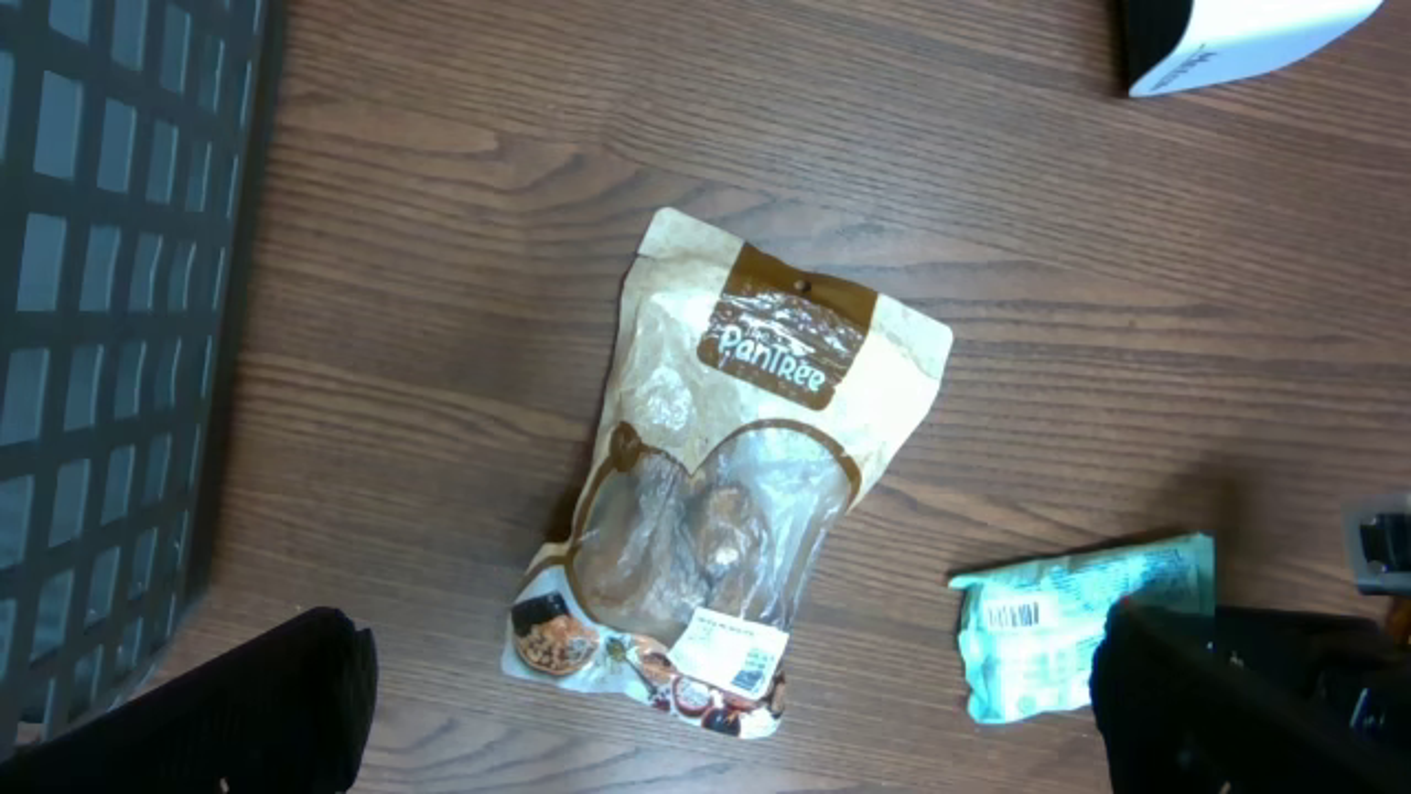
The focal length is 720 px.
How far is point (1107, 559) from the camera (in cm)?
35.6
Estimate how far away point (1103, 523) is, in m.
0.374
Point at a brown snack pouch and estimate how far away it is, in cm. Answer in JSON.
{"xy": [777, 365], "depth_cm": 33.3}
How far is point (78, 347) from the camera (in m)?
0.209
